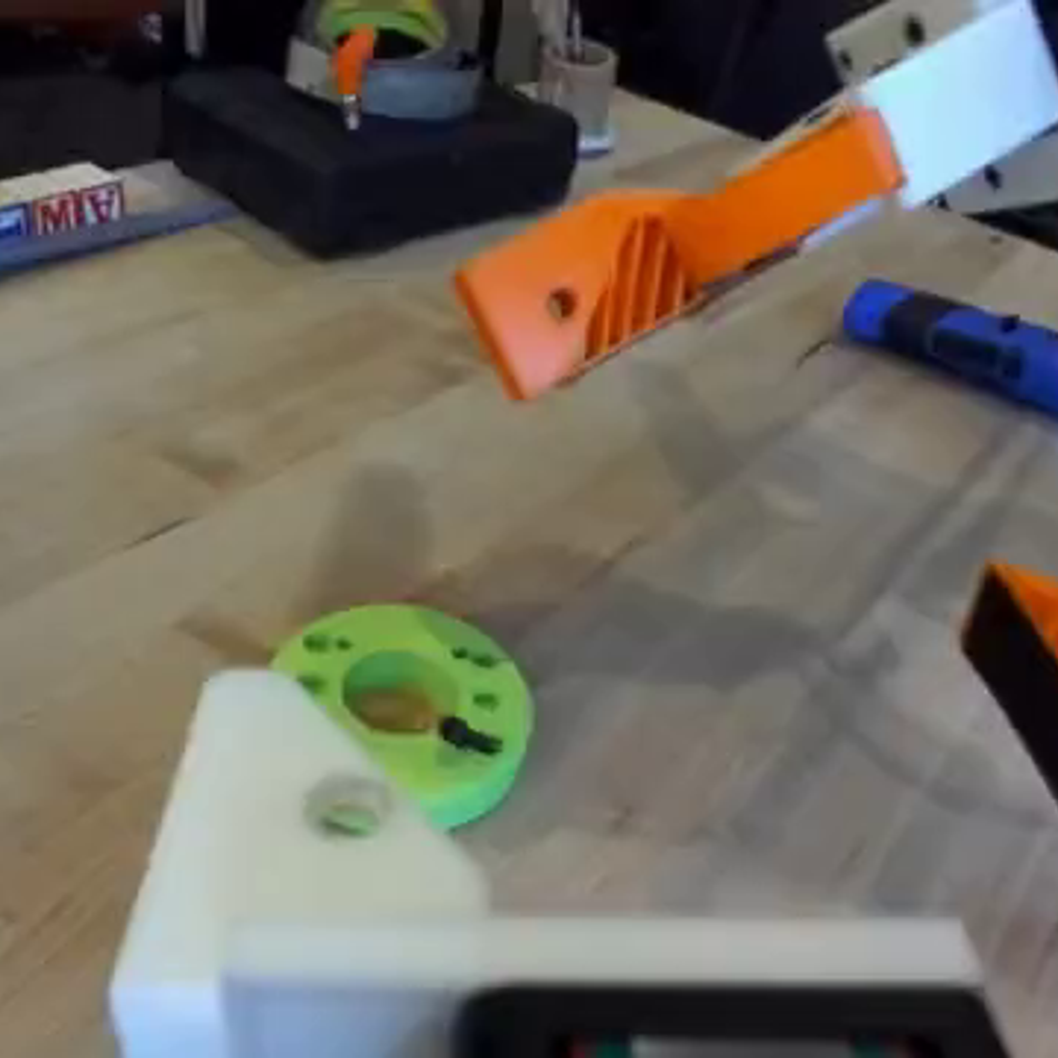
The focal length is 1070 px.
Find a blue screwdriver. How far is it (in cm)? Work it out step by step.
Position in the image: (1021, 360)
Endpoints: (1022, 403), (1045, 327)
Span in the image = sqrt((1045 - 1022)^2 + (403 - 327)^2) = 79 px
Real span ≈ 4.4 cm
Distance from the camera = focal length * real span / span in the image = 1070 * 4.4 / 79 = 59.6 cm
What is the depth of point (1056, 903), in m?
0.35
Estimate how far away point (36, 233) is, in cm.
58.3
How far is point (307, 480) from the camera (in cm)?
46.7
